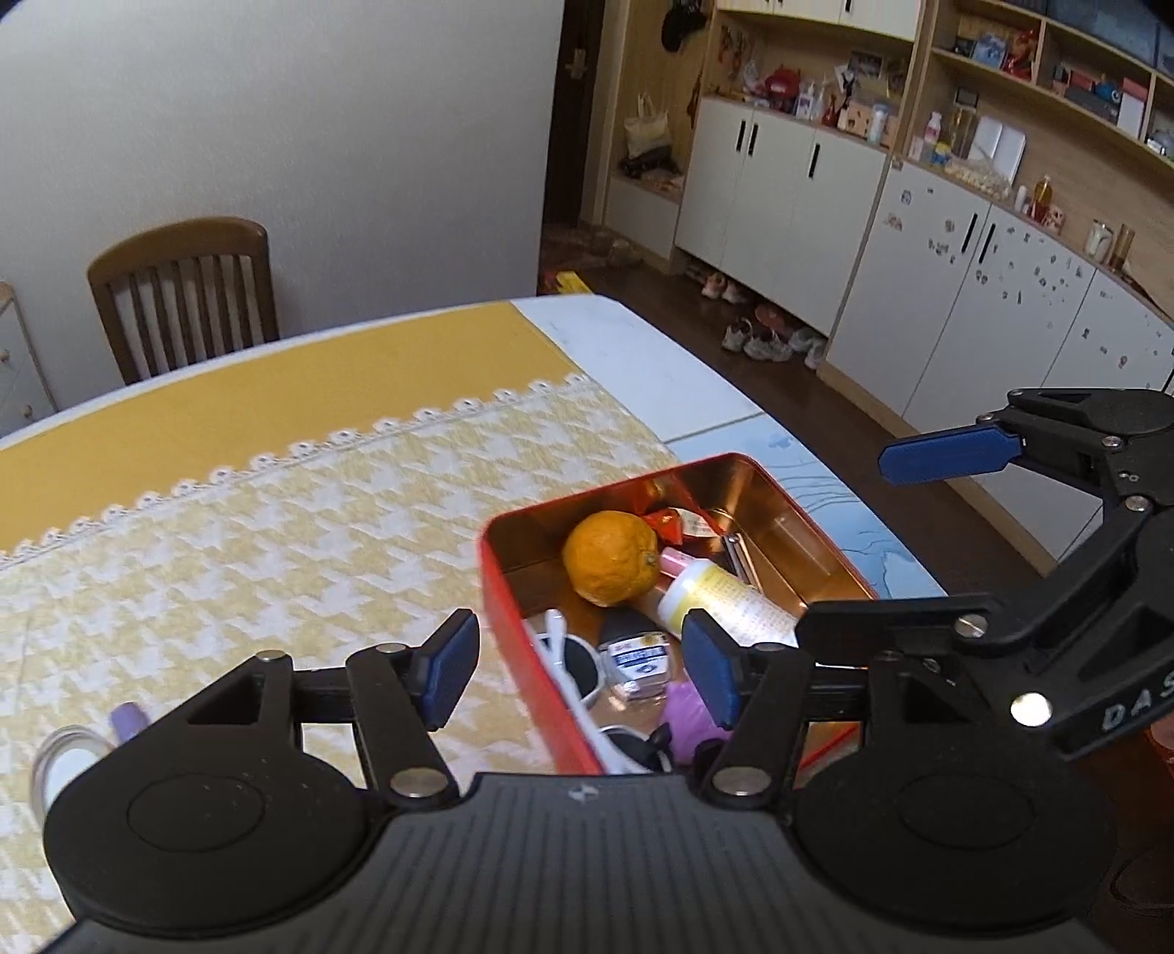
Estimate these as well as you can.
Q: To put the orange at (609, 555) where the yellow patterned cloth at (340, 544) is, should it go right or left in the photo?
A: Left.
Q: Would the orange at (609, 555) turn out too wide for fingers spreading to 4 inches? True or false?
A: False.
